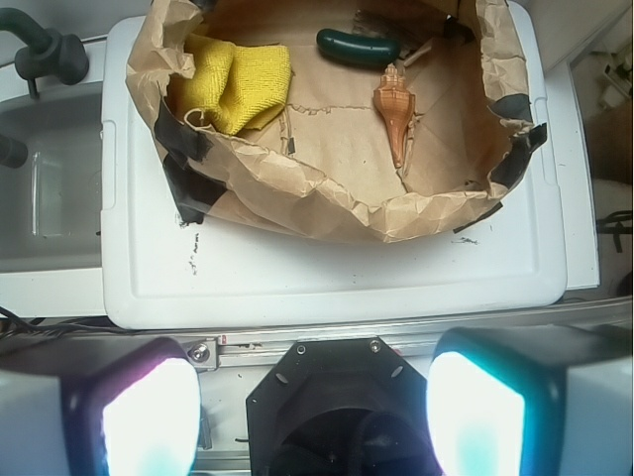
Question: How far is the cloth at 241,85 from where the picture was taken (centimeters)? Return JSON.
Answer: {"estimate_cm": 26}

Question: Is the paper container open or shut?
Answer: Open

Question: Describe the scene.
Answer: A crumpled brown paper bag or box with black tape on it sits open on a white plastic surface beside a grey sink. Inside it are a yellow cloth, a dark green cucumber-like object and an orange-brown spiral shell. The gripper's two glowing fingers show at the bottom of the view.

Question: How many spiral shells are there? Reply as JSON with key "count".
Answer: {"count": 1}

